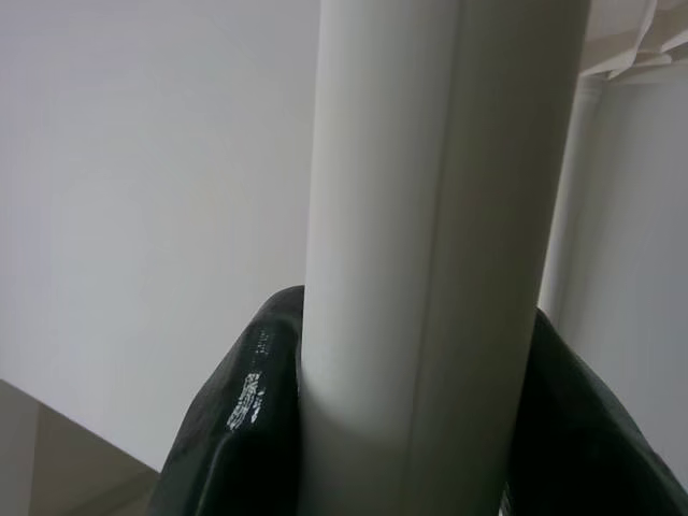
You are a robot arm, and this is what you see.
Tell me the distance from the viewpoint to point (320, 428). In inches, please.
around 2.4 inches
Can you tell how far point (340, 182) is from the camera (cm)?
around 5.8 centimetres
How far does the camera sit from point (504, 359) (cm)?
around 6.0 centimetres
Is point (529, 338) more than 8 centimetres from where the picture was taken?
no
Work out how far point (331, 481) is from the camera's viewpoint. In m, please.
around 0.061 metres
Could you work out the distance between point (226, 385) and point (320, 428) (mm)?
around 14 millimetres
